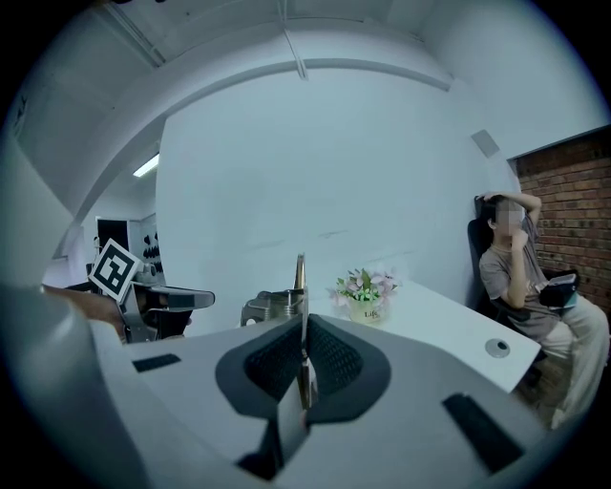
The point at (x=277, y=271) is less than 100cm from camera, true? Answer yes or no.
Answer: yes
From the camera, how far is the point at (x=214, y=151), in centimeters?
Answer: about 61.7cm
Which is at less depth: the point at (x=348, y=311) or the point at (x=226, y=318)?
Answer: the point at (x=348, y=311)
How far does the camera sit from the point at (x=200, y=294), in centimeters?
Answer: about 19.2cm
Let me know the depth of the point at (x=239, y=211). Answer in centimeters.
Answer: about 63.5cm
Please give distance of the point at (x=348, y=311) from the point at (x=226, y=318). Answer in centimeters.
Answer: about 63.7cm
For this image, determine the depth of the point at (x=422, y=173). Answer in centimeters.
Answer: about 61.3cm
